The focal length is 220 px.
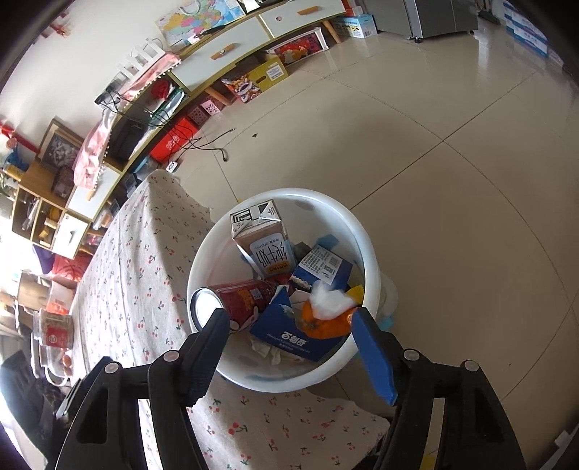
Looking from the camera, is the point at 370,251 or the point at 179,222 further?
the point at 179,222

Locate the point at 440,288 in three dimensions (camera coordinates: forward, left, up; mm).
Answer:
(382, -307, -70)

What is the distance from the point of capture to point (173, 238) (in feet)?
0.979

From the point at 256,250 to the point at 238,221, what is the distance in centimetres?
3.4

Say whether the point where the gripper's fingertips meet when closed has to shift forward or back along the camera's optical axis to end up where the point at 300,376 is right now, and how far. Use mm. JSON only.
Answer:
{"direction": "forward", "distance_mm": 21}

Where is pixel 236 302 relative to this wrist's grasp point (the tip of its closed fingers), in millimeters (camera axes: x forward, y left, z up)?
(65, 51, -7)

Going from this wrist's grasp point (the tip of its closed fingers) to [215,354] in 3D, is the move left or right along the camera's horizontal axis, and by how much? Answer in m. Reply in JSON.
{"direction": "left", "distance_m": 0.035}

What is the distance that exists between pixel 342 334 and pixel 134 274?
0.290 meters

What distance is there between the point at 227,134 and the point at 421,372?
1019mm

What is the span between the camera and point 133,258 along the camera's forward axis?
0.923ft

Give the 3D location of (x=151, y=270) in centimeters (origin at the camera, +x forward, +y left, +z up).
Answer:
(25.6, 18.8, -2.2)

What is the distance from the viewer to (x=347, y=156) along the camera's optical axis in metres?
0.564

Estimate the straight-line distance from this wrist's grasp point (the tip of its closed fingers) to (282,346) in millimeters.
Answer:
117

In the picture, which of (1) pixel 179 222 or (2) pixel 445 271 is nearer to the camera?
(1) pixel 179 222

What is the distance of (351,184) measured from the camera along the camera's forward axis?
533 mm

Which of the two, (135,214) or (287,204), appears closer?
(287,204)

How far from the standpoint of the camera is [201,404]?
0.167 m

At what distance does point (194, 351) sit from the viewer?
7.6 cm

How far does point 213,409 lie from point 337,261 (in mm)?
208

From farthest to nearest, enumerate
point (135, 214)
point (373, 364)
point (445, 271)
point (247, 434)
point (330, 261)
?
1. point (445, 271)
2. point (135, 214)
3. point (330, 261)
4. point (247, 434)
5. point (373, 364)

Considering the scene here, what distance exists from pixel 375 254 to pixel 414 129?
58.4cm

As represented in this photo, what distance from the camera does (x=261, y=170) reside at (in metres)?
0.675

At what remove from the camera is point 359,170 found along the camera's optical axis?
53.6 cm

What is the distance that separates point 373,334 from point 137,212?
1.341 feet

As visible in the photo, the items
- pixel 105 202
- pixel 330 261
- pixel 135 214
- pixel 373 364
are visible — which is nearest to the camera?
pixel 373 364

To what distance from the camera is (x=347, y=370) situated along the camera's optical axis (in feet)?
1.338

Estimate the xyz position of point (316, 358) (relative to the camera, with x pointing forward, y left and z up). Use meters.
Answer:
(0.236, -0.030, -0.120)
